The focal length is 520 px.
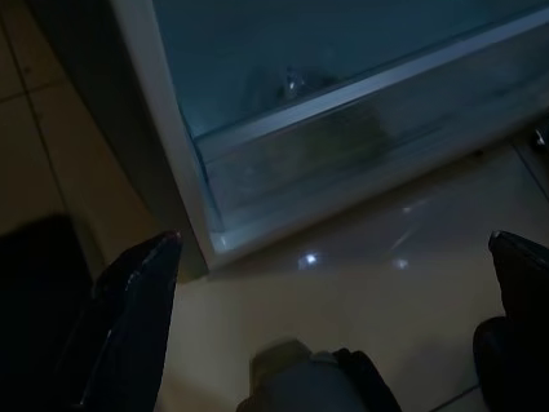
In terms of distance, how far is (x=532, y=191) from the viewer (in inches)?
26.73

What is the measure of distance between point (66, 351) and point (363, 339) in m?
0.58

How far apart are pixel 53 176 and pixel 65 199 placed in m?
0.04

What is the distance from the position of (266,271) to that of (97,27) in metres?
0.49

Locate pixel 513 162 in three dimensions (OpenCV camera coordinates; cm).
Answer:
(32.9, -6.1, 69.2)

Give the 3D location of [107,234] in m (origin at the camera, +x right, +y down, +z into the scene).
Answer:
(-0.200, 0.034, 0.632)

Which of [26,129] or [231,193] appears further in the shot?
[26,129]

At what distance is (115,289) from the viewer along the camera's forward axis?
83 mm

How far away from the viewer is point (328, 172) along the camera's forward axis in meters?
0.54

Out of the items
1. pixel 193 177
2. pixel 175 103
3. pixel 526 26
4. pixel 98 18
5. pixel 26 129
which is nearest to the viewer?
pixel 98 18

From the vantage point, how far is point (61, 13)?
0.498 ft

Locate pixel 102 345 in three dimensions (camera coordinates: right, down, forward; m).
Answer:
(-0.024, 0.020, 0.075)

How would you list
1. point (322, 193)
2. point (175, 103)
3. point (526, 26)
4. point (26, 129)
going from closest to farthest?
point (175, 103) < point (526, 26) < point (322, 193) < point (26, 129)

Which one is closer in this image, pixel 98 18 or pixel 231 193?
pixel 98 18

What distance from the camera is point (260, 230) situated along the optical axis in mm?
559

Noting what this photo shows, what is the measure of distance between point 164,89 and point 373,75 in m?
0.20

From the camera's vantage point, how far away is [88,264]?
0.62 metres

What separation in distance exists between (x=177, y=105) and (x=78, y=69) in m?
0.07

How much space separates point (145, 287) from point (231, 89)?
419 mm

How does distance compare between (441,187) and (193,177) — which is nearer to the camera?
(193,177)

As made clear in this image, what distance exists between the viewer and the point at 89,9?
0.16 m

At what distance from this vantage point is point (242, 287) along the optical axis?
2.051 feet

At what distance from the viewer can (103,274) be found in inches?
3.54
